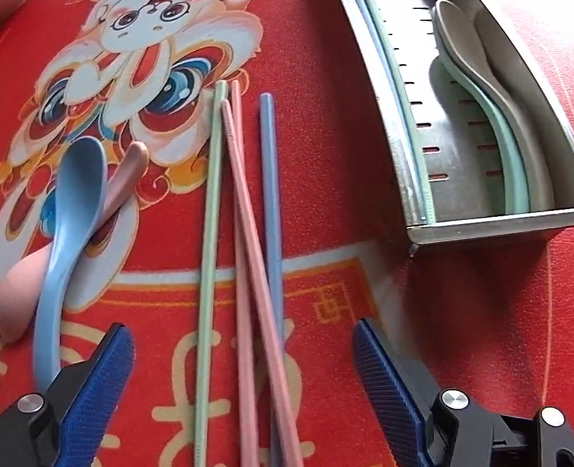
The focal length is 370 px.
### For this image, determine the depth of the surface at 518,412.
I'd say 12 centimetres.

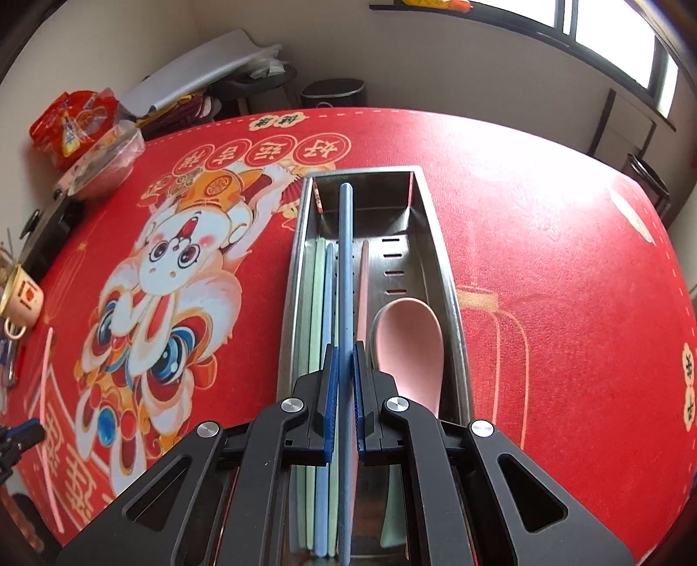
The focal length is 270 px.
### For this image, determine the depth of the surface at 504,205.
I'd say 22 centimetres.

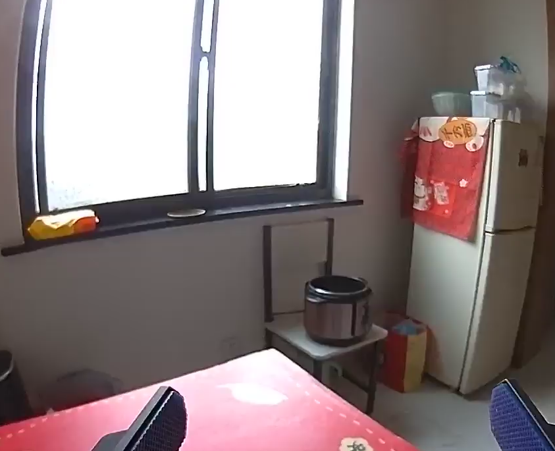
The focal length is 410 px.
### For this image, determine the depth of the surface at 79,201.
I'd say 140 centimetres.

